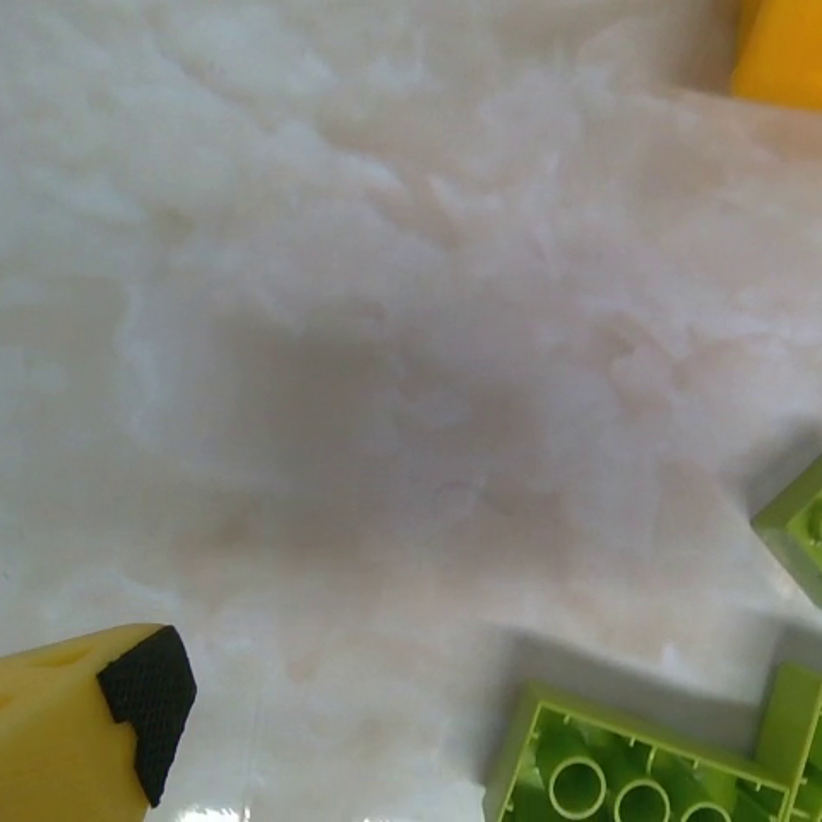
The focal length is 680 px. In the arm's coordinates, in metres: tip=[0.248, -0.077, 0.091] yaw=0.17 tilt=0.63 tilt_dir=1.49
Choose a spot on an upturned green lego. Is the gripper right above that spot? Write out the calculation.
Upturned green lego: at (637, 769)
Where the gripper would land: (462, 598)
Offset right in the picture ≈ 0.039 m
Offset up in the picture ≈ -0.038 m
Picture right, in the arm's axes = (cos(yaw), sin(yaw)) = (cos(0.17), sin(0.17)) = (0.986, 0.169)
Picture up, in the arm's axes = (-sin(yaw), cos(yaw)) = (-0.169, 0.986)
Move = offset right · picture right + offset up · picture up = 0.039 · (0.986, 0.169) + (-0.038) · (-0.169, 0.986) = (0.045, -0.031) m
Goal = tip + move = (0.248, -0.077) + (0.045, -0.031) = (0.293, -0.108) m
Length of the move = √(0.045² + (-0.031)²) = 0.055 m
Lined up (within 0.02 m)? 0.055 ≥ 0.02, so no
